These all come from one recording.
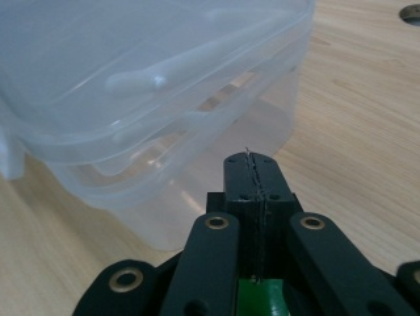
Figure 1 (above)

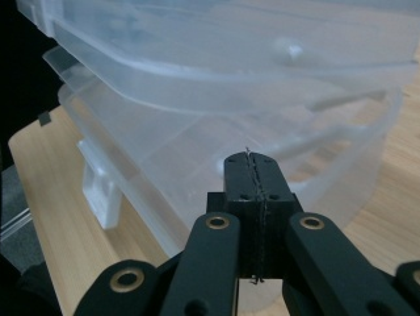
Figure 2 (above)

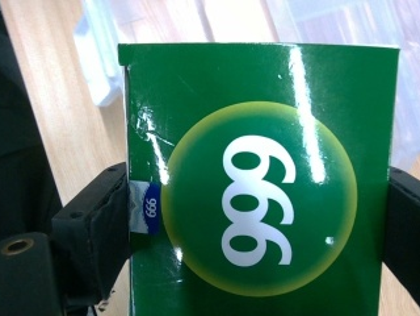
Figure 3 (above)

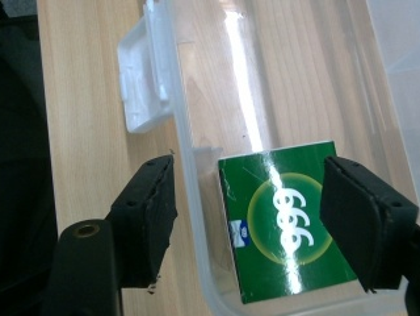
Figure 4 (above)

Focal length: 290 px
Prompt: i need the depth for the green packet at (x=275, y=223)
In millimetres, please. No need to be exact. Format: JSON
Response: {"result_mm": 167}

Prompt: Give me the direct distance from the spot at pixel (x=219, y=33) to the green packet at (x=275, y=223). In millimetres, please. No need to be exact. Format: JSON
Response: {"result_mm": 188}

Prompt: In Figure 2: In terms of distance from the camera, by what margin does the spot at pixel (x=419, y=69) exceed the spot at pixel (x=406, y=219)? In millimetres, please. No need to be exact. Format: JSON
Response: {"result_mm": 111}

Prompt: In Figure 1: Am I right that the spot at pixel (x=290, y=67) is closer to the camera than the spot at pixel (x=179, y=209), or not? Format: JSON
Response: {"result": true}

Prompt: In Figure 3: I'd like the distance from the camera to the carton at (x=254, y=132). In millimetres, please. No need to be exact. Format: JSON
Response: {"result_mm": 77}

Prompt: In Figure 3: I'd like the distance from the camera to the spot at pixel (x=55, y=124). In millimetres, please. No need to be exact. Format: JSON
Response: {"result_mm": 296}

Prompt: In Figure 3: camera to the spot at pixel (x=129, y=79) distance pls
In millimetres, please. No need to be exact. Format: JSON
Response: {"result_mm": 78}

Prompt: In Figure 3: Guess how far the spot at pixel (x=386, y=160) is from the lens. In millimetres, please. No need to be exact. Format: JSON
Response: {"result_mm": 76}

